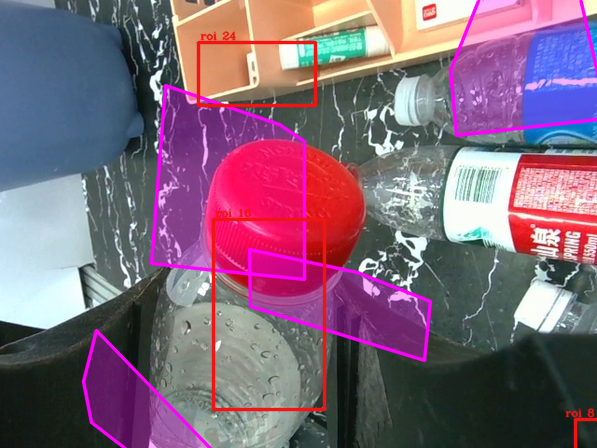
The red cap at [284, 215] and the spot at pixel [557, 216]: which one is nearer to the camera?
The red cap at [284, 215].
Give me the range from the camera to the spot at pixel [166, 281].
12.3 cm.
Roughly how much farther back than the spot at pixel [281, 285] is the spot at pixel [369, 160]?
24.4 cm.
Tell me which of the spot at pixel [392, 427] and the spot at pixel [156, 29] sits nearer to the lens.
The spot at pixel [392, 427].
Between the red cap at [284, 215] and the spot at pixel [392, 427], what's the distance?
4.6 cm.
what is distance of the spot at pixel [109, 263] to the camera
71.6 cm.
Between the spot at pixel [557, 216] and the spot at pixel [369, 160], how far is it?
15.0 cm.
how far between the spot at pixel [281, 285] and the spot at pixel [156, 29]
47.7 cm.
